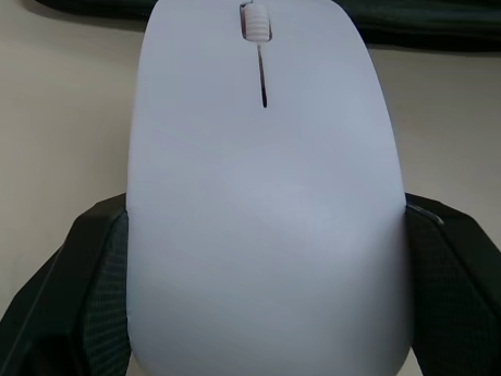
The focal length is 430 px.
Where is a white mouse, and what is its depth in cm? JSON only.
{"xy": [268, 298], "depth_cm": 7.6}
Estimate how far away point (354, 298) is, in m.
0.077
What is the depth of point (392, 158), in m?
0.089
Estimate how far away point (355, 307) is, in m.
0.077
